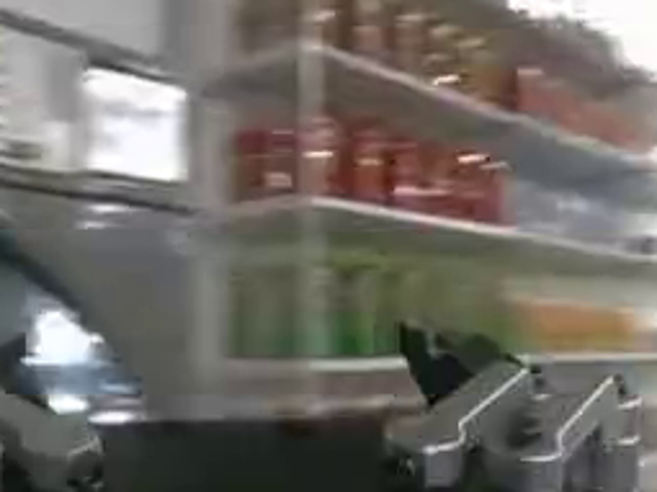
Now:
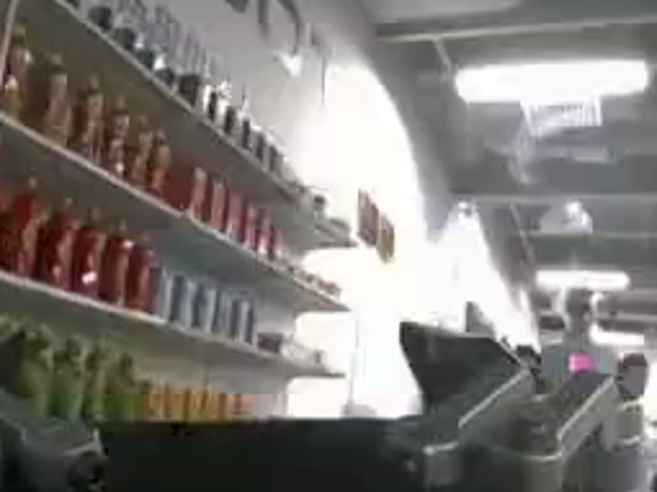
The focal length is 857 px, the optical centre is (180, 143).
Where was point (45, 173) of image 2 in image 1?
[375, 98]
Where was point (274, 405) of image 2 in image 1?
out of view
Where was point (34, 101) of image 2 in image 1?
[346, 29]
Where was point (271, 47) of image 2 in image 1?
out of view
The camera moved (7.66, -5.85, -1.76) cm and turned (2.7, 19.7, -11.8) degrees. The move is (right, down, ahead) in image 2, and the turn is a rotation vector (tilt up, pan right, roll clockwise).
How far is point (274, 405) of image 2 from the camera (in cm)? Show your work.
Match in image 1: out of view, so can't triangulate
Estimated depth ≈ 411.4 cm
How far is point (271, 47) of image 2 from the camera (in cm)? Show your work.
Match in image 1: out of view, so can't triangulate
Estimated depth ≈ 445.1 cm
